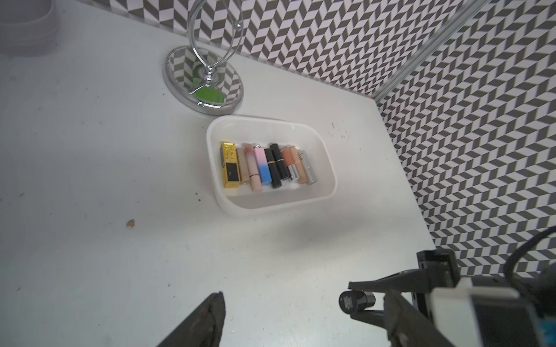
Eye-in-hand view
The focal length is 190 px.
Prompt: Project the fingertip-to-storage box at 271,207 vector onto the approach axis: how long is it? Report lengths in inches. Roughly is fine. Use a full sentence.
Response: In the pointing direction, the distance still to close between the jaws and the storage box at 271,207 is 10 inches.

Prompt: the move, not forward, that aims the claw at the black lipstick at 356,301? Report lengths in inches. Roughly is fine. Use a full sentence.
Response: Depth aside, aligning with the black lipstick at 356,301 needs a move of 2 inches to the right and 4 inches down.

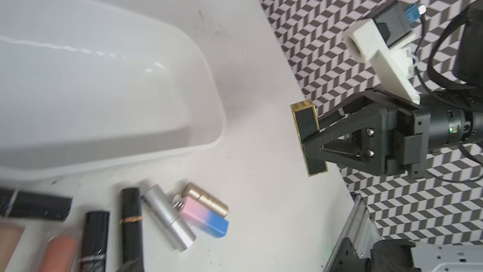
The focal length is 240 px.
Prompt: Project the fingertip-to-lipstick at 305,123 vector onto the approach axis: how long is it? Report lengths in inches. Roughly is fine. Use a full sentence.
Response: In the pointing direction, the distance still to close between the jaws and the lipstick at 305,123 is 6 inches.

